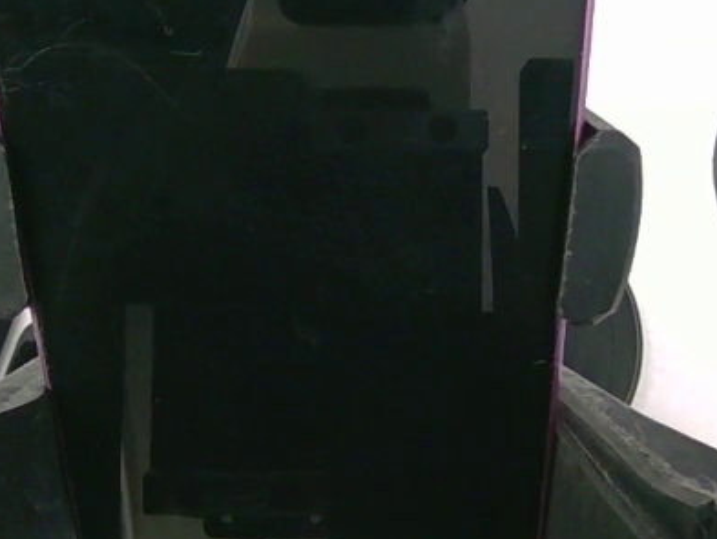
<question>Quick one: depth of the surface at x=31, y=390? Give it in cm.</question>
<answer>About 10.7 centimeters from the camera.</answer>
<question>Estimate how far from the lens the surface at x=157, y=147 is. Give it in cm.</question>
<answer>9.4 centimeters.</answer>
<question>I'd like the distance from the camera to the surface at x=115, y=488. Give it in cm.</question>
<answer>I'd estimate 11.0 centimeters.</answer>
